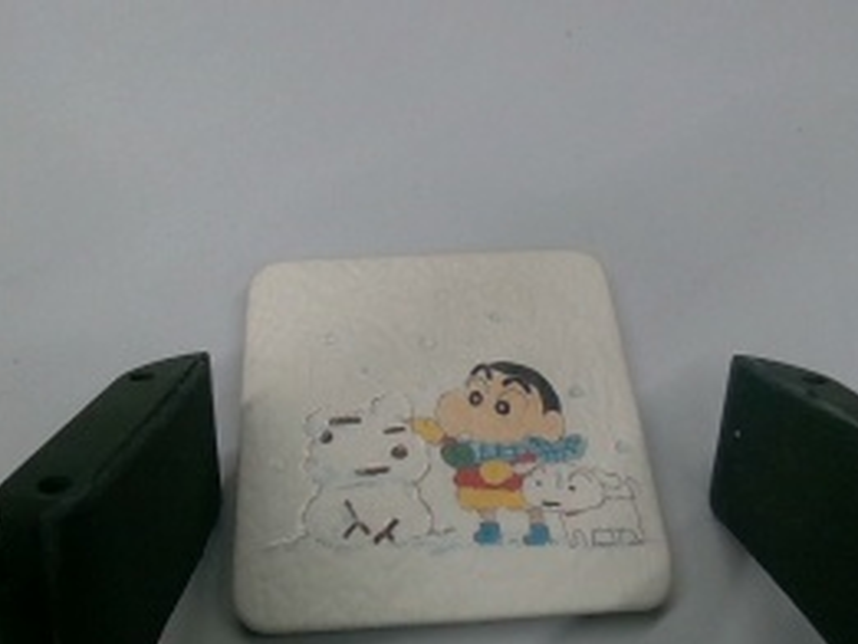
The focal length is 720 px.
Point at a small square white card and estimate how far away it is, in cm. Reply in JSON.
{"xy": [448, 501], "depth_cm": 9.6}
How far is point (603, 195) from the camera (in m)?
0.129
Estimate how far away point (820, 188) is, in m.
0.131
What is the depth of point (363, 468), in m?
0.098
